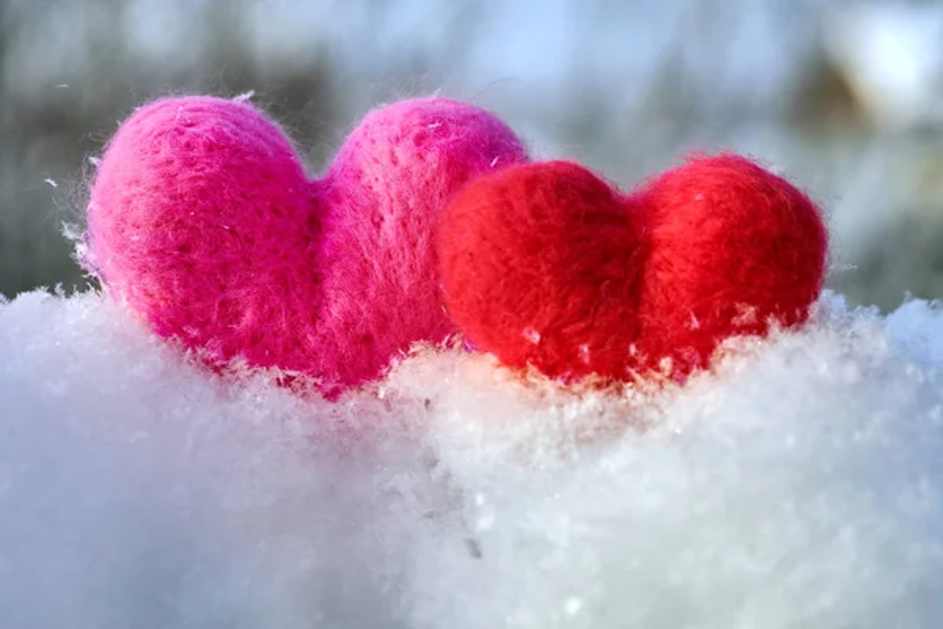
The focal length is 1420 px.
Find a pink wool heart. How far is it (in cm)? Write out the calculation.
Position in the image: (286, 230)
Edges: (88, 236), (525, 158)
Apparent span = √((525 - 88)² + (236 - 158)²) = 444 px
Actual span ≈ 4.6 cm
Distance from the camera = focal length × actual span / apparent span = 1420 × 4.6 / 444 = 14.7 cm
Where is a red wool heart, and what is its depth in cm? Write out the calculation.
Position in the image: (627, 266)
Edges: (445, 275), (825, 253)
Apparent span = √((825 - 445)² + (275 - 253)²) = 381 px
Actual span ≈ 3.6 cm
Distance from the camera = focal length × actual span / apparent span = 1420 × 3.6 / 381 = 13.4 cm
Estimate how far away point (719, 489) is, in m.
0.124
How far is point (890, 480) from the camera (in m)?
0.124
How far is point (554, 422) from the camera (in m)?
0.134
